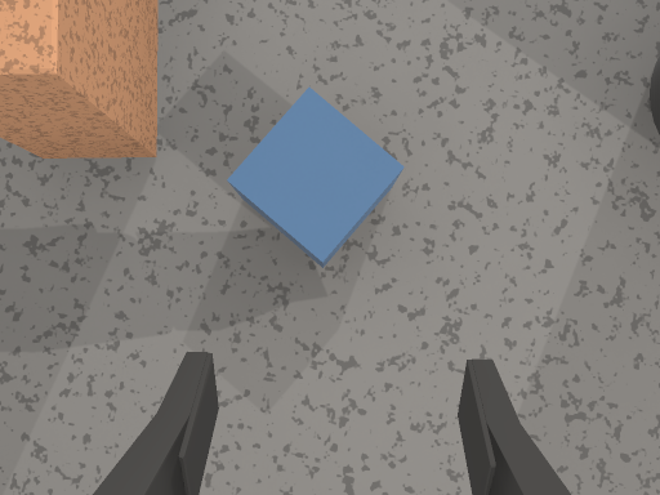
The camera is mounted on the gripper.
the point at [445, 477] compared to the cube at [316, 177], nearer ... cube at [316, 177]
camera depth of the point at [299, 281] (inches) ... 7.6
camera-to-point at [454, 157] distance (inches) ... 7.7
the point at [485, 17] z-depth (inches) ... 7.9
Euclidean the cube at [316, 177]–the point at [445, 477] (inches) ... 3.8
